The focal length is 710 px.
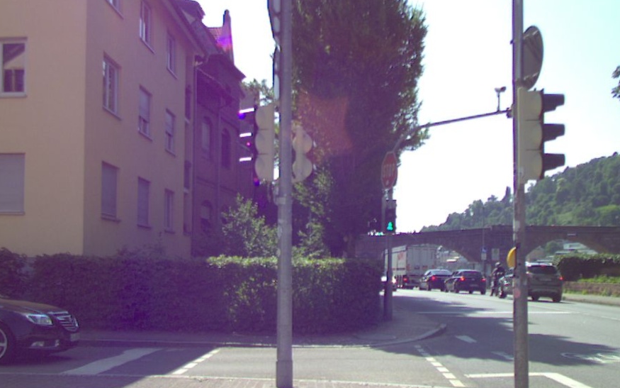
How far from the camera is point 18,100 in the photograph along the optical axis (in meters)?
17.0

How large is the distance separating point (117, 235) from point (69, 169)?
9.79 ft

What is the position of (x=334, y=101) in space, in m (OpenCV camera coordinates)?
(0.64, -2.39, 19.36)

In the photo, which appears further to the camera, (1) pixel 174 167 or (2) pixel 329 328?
(1) pixel 174 167

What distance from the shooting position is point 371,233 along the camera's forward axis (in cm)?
1992

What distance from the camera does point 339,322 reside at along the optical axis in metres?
15.2

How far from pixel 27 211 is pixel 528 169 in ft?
43.6

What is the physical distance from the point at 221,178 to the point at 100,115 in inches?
582

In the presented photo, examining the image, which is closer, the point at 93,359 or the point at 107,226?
the point at 93,359

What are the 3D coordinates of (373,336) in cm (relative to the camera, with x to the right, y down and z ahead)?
(134, 297, 1511)

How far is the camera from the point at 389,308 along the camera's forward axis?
16.9m

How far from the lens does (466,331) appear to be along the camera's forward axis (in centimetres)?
1637

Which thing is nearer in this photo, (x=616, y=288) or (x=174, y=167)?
(x=174, y=167)

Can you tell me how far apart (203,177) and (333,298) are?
1618 centimetres

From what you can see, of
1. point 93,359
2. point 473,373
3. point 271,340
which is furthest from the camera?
point 271,340

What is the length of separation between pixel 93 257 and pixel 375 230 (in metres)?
8.11

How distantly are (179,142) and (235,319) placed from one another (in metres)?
13.0

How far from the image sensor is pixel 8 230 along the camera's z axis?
16.7 m

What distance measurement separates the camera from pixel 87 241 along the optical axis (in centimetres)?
1692

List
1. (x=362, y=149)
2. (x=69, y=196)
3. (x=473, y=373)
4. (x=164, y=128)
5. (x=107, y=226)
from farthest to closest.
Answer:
(x=164, y=128)
(x=362, y=149)
(x=107, y=226)
(x=69, y=196)
(x=473, y=373)

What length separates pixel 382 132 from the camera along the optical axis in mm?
19588

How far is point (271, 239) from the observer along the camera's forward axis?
868 inches

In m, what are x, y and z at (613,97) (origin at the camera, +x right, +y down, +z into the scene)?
(13.83, -4.21, 33.72)
